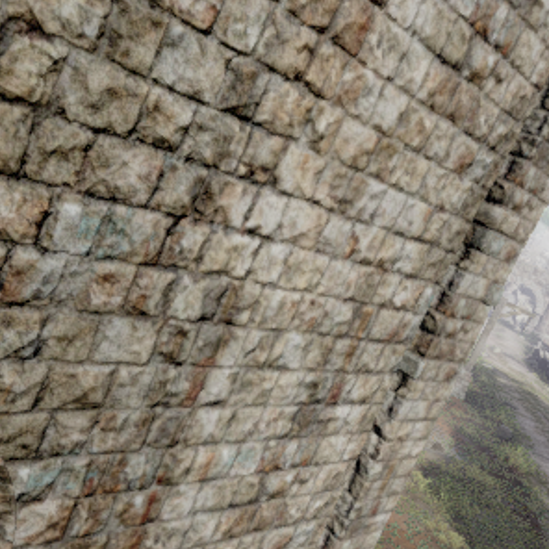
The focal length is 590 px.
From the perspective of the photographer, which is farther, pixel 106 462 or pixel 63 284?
pixel 106 462

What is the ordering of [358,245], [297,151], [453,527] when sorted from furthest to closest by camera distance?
[453,527]
[358,245]
[297,151]

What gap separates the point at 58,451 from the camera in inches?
205

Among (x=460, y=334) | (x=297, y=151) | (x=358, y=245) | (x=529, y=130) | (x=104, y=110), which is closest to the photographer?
(x=104, y=110)

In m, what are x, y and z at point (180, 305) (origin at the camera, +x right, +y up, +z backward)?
(-0.88, -0.27, -5.43)

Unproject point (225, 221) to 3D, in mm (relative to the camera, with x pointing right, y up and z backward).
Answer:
(-460, 493, -5337)

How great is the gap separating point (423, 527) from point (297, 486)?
8.79 meters

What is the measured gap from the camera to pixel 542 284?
2251 inches

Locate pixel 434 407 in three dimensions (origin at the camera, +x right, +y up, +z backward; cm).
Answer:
(237, -195, -962)

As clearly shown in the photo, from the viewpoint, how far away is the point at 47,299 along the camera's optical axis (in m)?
4.39

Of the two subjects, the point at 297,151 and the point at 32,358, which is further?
the point at 297,151

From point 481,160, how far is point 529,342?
4918 cm

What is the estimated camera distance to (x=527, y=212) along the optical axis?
884 cm

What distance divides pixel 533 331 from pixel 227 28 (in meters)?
58.2

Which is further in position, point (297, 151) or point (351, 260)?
point (351, 260)

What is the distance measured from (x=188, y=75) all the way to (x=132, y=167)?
2.70 ft

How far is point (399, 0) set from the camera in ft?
18.2

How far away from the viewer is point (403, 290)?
8.08m

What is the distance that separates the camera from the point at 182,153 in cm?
464

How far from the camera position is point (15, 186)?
3.78m

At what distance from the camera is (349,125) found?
5.88m

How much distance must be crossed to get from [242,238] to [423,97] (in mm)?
2629

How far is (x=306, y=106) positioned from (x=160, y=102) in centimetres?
160
